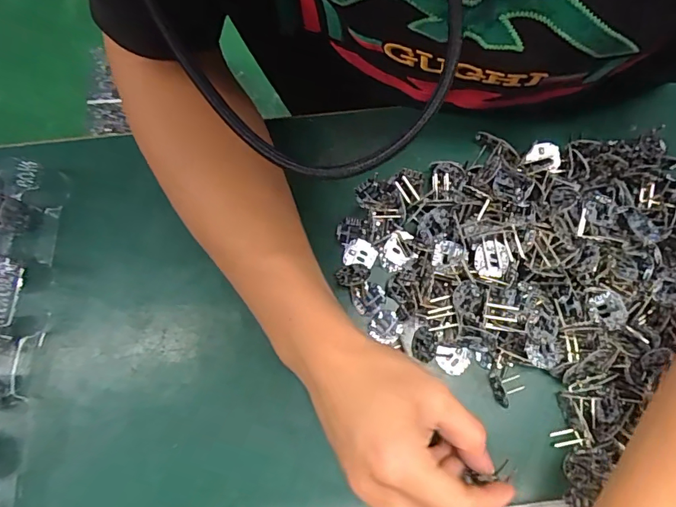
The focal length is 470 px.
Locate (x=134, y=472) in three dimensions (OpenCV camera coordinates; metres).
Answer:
(-0.136, 0.146, 0.323)

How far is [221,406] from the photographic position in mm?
334

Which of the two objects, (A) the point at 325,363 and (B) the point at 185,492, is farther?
(B) the point at 185,492

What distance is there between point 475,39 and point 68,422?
1.154ft

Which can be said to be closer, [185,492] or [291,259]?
[291,259]

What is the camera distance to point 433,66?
11.10 inches

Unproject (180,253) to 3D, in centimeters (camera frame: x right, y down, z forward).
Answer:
(-11.6, 0.0, 35.5)

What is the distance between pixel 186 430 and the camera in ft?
1.082

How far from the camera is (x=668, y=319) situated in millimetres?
306

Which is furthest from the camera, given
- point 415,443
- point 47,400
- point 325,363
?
point 47,400

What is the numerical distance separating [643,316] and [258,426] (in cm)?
27.4

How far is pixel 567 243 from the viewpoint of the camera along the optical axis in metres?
0.316

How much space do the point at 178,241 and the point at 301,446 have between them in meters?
0.172

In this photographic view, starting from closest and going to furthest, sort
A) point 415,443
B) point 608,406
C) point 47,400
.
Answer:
1. point 415,443
2. point 608,406
3. point 47,400

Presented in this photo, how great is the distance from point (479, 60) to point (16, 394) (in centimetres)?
36.8

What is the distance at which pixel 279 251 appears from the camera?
0.934 ft

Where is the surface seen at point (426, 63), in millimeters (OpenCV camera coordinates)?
(54, -114, 281)

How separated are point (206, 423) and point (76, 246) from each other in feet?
0.528

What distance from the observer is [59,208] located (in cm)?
35.9

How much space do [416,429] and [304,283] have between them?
0.102 m

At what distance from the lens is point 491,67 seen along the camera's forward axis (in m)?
0.263

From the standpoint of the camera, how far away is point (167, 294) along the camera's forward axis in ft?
1.141

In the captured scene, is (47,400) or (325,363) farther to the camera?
(47,400)
